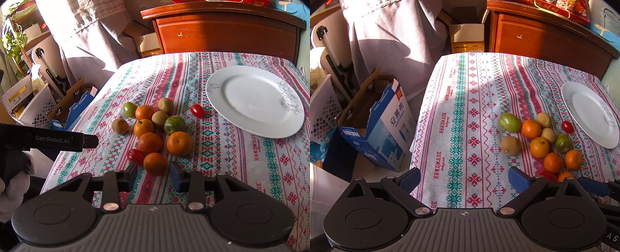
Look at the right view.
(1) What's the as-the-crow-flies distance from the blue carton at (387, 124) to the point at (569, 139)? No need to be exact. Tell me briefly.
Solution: 47 cm or so.
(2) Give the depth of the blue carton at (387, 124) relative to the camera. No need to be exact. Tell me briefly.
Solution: Close to 41 cm.
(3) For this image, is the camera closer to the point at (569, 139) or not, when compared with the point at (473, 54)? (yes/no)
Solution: Yes.
